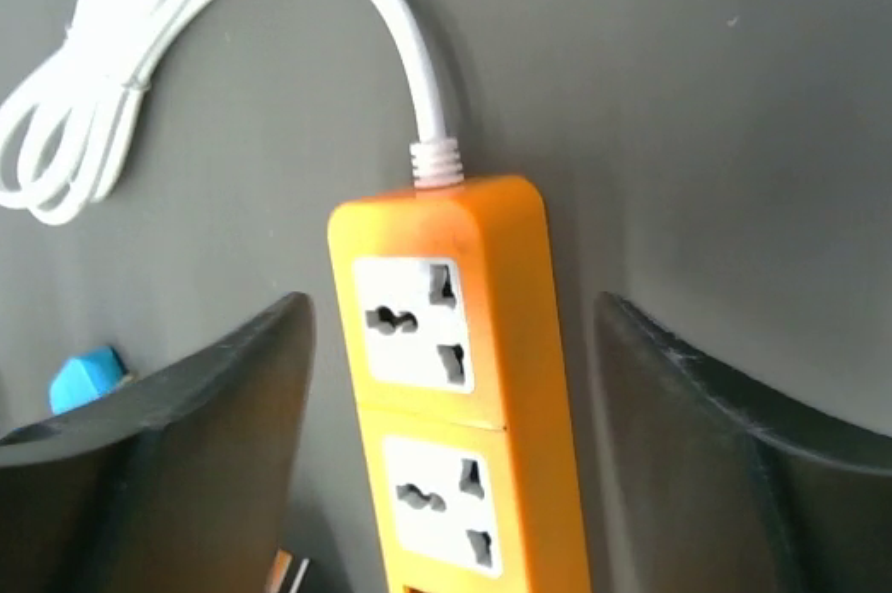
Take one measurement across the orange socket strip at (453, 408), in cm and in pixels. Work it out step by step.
Real span ≈ 5.6 cm
Endpoints: (360, 421), (564, 394)
Span in the image = √((564 - 360)² + (421 - 394)²) = 206 px
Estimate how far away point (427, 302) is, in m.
0.162
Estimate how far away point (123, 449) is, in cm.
6.7
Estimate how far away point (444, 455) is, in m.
0.168
